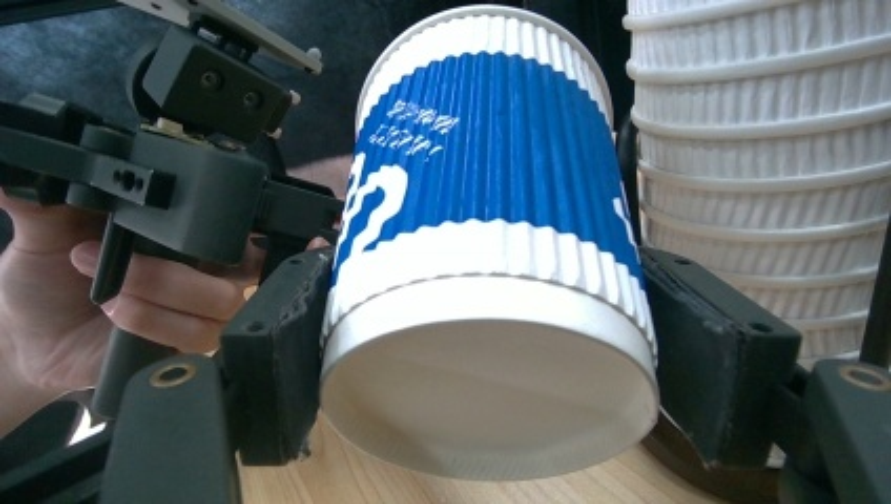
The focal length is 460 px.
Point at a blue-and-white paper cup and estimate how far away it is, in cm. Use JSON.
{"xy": [490, 376], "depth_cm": 7.2}
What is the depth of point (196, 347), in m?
0.18
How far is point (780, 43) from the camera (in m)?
0.10
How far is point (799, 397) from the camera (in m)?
0.07
